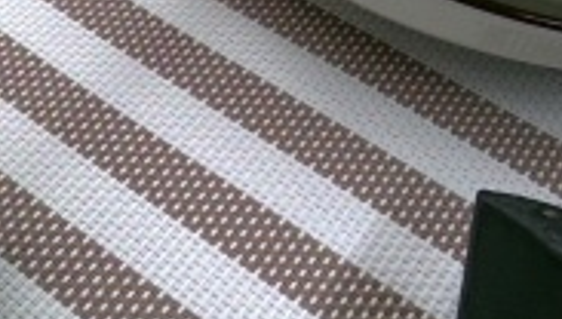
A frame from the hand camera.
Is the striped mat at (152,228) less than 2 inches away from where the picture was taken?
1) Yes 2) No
2)
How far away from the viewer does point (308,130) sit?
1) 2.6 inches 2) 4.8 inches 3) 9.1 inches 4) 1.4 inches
2)
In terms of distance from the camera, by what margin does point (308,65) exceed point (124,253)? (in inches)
1.1 inches
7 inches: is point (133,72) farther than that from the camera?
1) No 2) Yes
1)
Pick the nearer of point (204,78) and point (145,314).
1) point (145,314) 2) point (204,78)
1)
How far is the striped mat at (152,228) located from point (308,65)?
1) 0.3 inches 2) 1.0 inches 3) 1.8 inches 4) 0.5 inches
3)
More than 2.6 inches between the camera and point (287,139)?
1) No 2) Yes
2)
